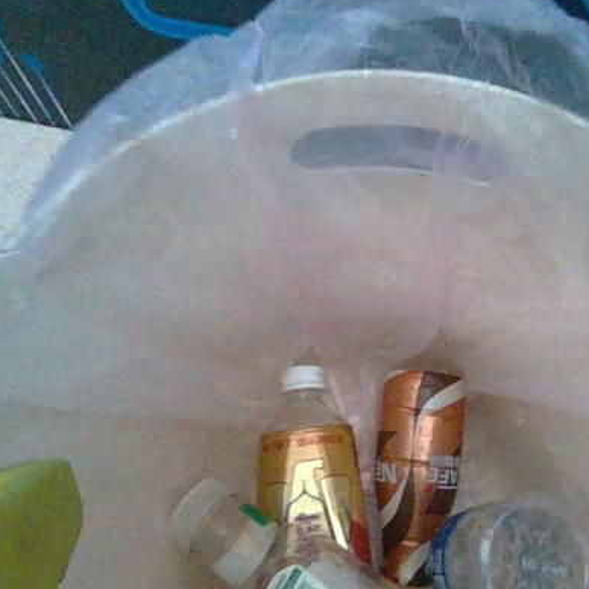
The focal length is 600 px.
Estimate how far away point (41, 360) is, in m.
0.199
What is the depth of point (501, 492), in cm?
40.2
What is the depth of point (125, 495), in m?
0.272
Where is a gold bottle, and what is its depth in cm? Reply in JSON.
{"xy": [311, 481], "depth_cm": 37.0}
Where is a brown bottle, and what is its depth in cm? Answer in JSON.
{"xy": [418, 466], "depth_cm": 38.5}
